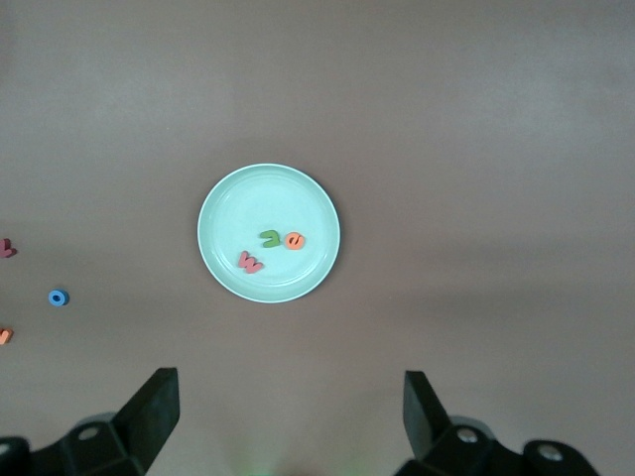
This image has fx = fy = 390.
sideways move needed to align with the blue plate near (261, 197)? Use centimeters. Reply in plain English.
With respect to the gripper tips, the lateral displacement of the blue plate near (261, 197) is 6.8 cm to the left.

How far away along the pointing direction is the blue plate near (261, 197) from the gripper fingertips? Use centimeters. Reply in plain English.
The along-axis distance from the fingertips to the blue plate near (261, 197) works out to 38.9 cm.

